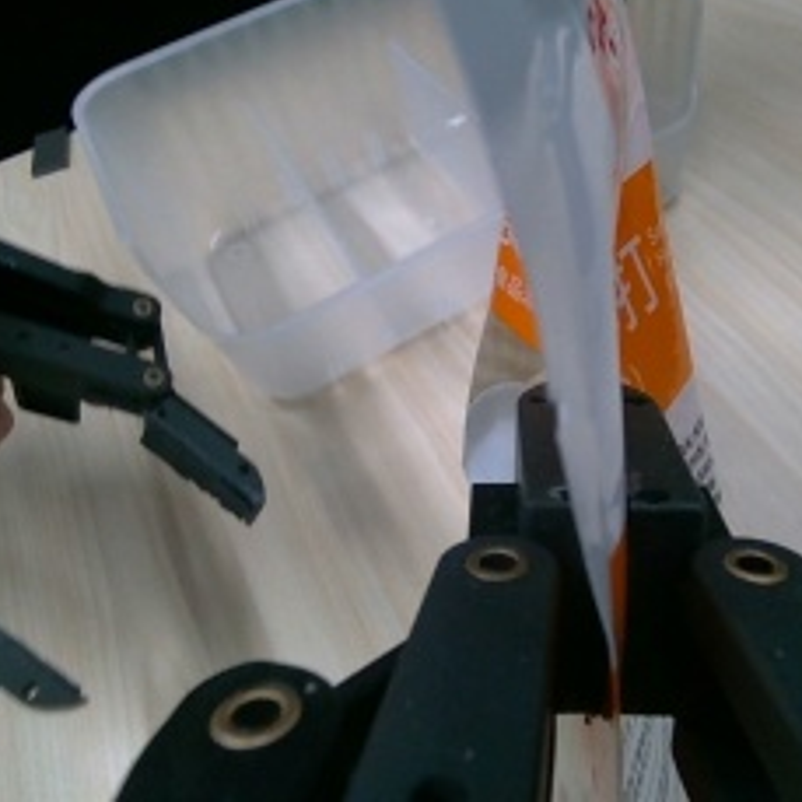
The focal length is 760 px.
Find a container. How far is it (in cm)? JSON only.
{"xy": [285, 145], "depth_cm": 37.5}
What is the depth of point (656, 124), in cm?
35.2
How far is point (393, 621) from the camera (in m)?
0.255
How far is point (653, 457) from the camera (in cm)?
8.6
